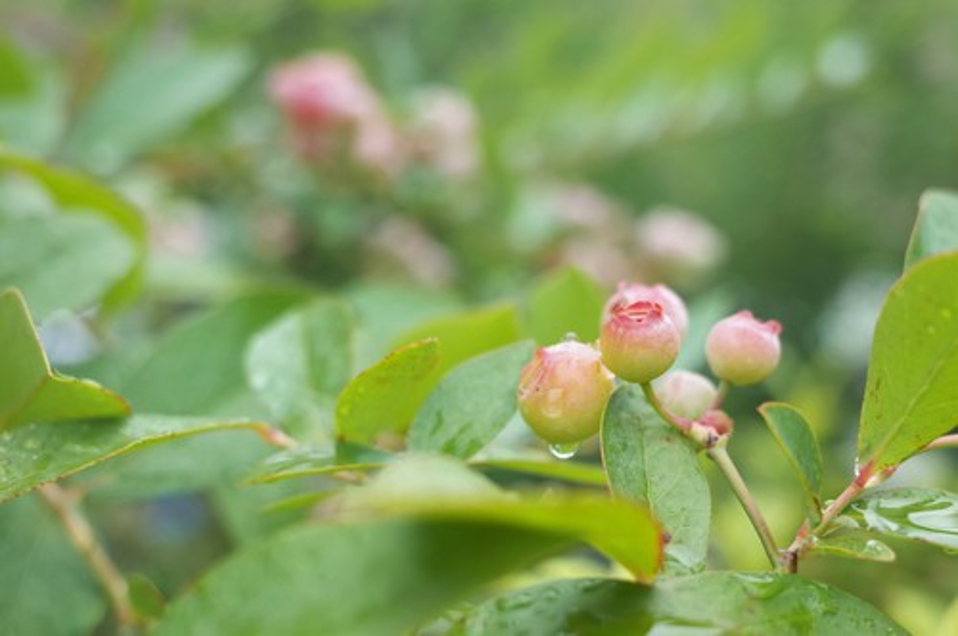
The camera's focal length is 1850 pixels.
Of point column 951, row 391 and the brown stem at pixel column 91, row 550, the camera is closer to point column 951, row 391.
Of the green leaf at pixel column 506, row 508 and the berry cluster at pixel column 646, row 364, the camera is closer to the green leaf.
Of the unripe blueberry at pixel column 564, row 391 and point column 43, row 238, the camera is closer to the unripe blueberry at pixel column 564, row 391.
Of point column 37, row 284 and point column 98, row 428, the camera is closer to point column 98, row 428.
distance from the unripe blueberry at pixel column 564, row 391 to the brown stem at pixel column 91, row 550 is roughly 8.1cm
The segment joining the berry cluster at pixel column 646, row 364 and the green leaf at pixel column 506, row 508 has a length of 4.6cm.
